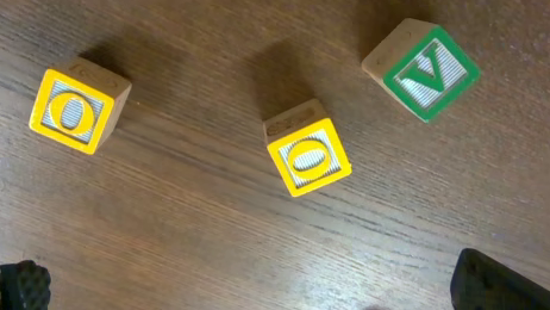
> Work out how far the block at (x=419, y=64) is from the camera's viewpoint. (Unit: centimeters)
Approximately 15.6 cm.
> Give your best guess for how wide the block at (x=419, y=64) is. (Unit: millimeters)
It measures about 40 mm.
